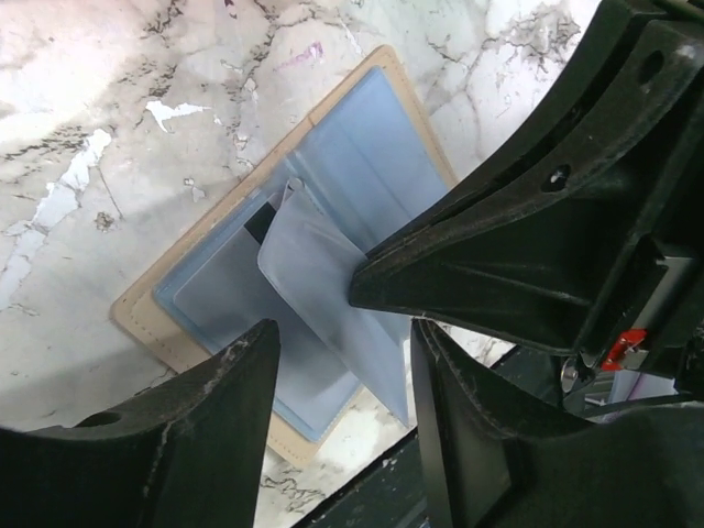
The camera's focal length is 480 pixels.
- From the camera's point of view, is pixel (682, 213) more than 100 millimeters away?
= yes
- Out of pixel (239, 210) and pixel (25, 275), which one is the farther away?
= pixel (239, 210)
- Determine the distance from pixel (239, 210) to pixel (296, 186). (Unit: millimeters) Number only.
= 26
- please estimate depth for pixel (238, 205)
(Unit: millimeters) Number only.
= 173
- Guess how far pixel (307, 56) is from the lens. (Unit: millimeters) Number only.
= 187
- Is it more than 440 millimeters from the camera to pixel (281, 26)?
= no
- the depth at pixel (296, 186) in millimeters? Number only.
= 187
